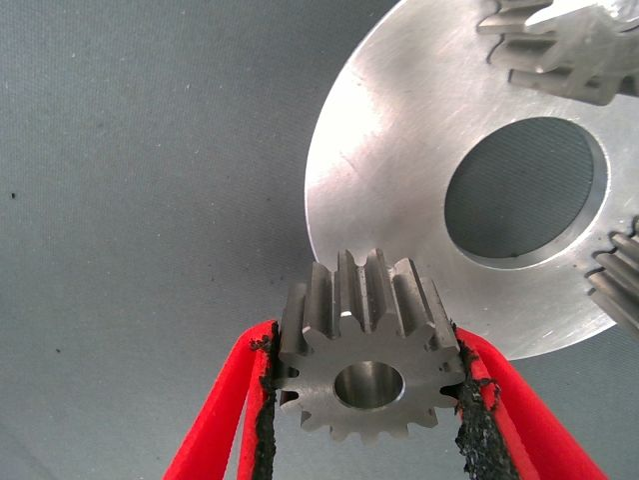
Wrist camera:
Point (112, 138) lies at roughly 11.9 centimeters from the camera.
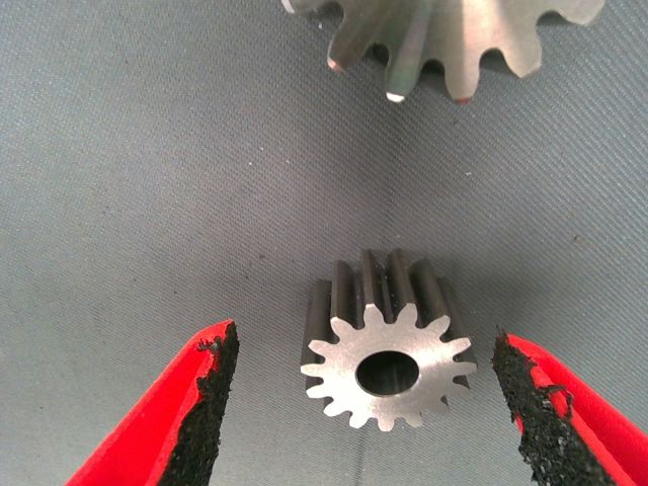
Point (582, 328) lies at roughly 12.0 centimeters from the camera.
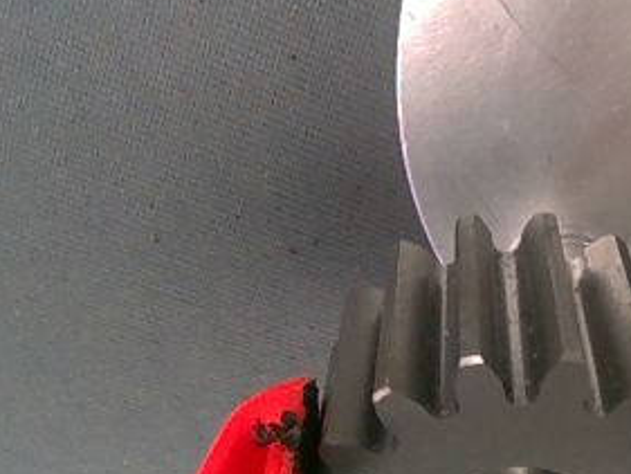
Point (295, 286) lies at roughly 14.7 centimeters from the camera.
